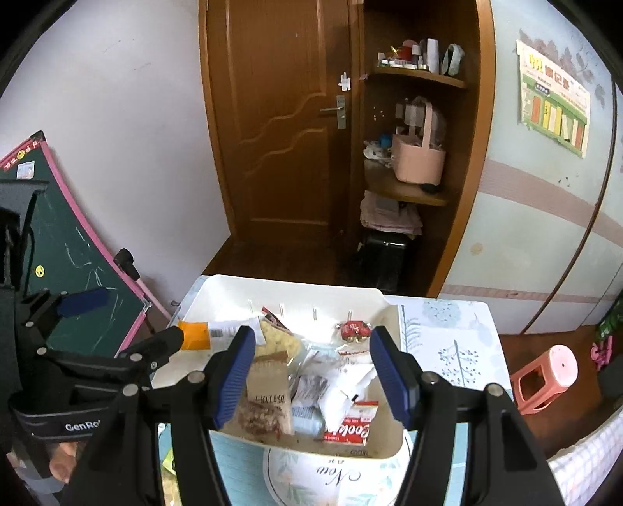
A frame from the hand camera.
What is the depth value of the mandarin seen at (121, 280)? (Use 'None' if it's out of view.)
None
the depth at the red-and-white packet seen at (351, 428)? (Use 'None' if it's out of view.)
Relative to the camera, the red-and-white packet seen at (351, 428) sits at a depth of 24.2 cm.
